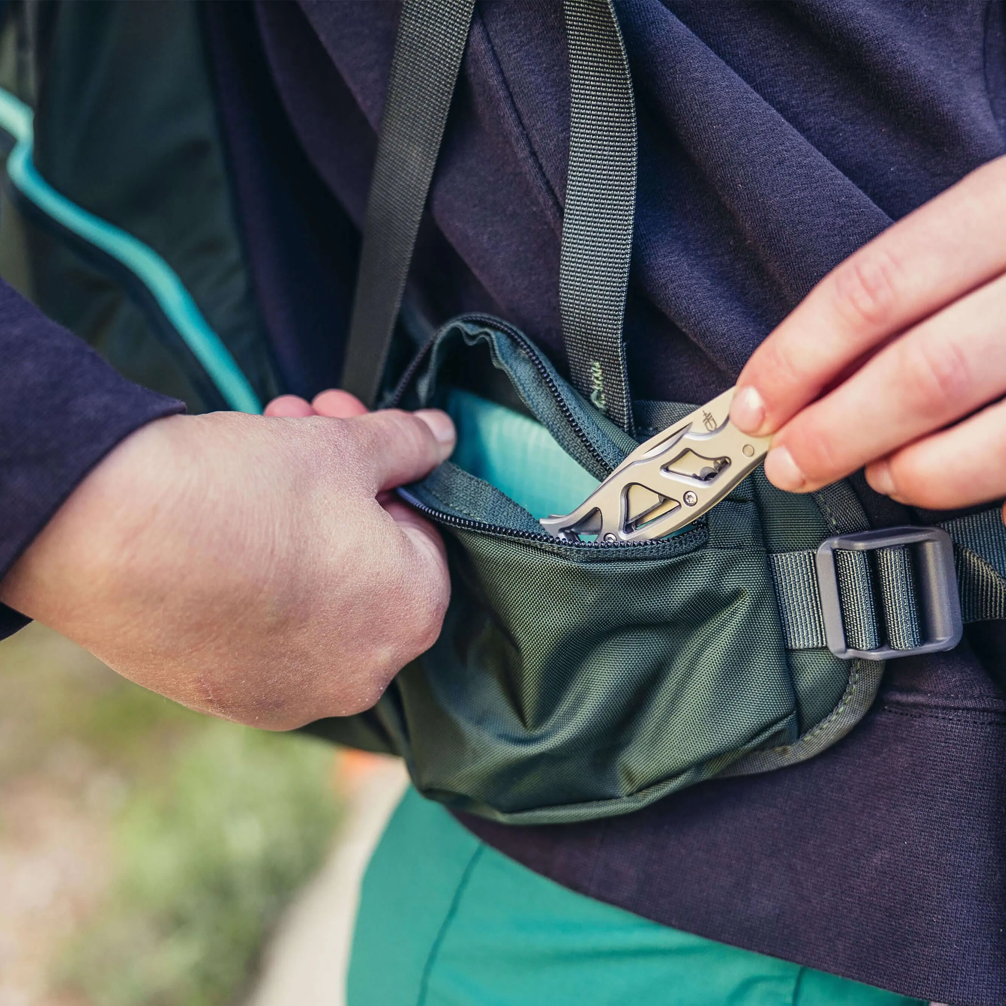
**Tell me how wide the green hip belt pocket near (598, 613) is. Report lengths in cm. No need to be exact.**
From the image, the width of the green hip belt pocket near (598, 613) is estimated at 15 centimeters.

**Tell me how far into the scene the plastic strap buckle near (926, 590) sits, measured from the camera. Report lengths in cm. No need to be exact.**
Looking through the camera, the plastic strap buckle near (926, 590) is about 39 centimeters away.

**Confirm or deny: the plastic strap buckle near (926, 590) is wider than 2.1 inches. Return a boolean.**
false

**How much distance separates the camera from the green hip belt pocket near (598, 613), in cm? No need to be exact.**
The estimated depth of the green hip belt pocket near (598, 613) from the camera is 40 centimeters.

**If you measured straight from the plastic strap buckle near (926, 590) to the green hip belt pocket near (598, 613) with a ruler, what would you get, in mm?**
The straight-line distance between the plastic strap buckle near (926, 590) and the green hip belt pocket near (598, 613) is 90 millimeters.

